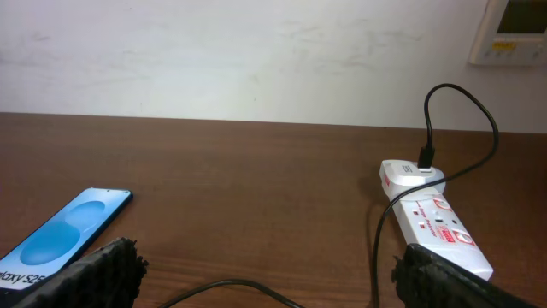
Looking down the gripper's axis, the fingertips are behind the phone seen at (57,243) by 0.164m.
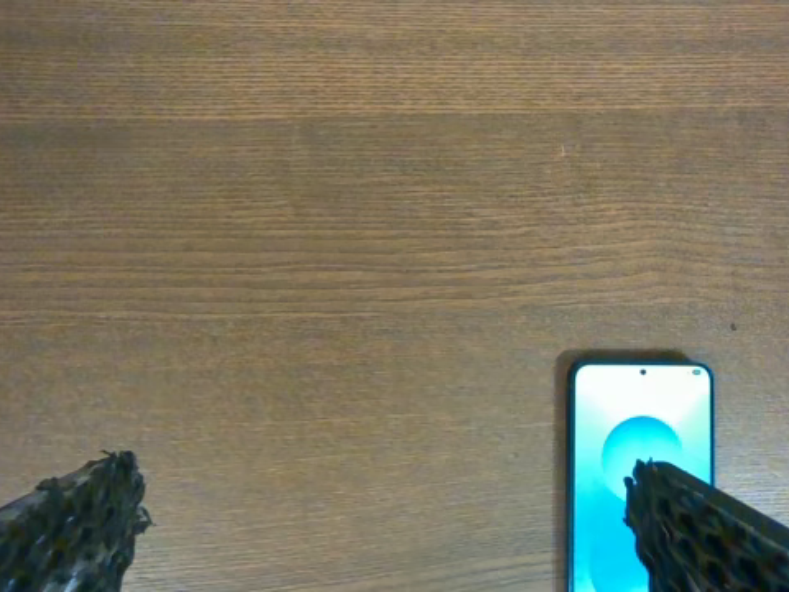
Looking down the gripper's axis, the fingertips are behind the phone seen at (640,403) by 0.154m.
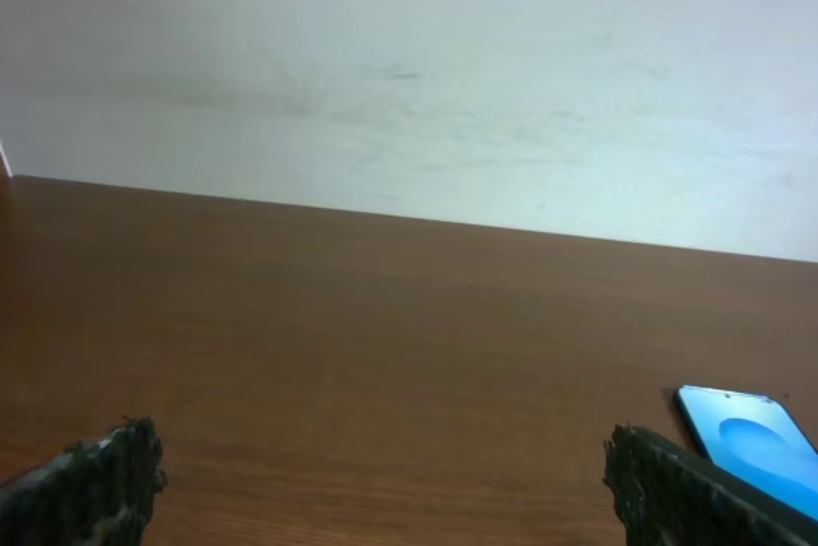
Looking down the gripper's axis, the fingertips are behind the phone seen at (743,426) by 0.188m.
